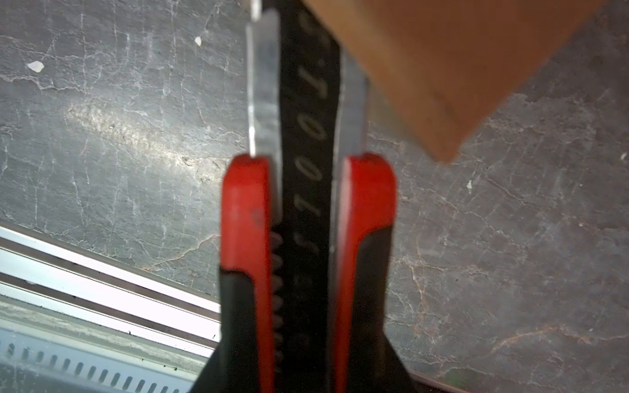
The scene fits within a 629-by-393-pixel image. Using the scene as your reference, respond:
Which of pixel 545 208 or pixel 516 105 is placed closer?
pixel 516 105

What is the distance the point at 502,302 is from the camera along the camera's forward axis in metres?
0.326

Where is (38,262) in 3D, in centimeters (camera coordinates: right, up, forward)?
(-21.5, -4.7, 22.8)

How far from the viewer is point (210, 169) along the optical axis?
0.721 ft

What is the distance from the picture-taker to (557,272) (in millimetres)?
320

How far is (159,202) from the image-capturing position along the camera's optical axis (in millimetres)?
224

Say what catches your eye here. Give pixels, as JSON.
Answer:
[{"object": "red-and-black utility knife", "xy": [308, 186]}]

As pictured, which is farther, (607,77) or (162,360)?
(162,360)

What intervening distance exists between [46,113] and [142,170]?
2.64 inches

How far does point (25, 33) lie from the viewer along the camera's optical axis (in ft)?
0.544

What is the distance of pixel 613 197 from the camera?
11.48 inches

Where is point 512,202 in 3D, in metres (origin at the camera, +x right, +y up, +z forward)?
(0.172, -0.003, 0.276)

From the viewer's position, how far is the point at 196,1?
0.570 ft

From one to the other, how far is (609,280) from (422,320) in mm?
199

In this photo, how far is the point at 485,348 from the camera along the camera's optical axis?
350 millimetres

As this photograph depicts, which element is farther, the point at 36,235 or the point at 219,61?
the point at 36,235

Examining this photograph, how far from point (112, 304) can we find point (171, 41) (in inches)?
8.17

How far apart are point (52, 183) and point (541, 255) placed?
41.9cm
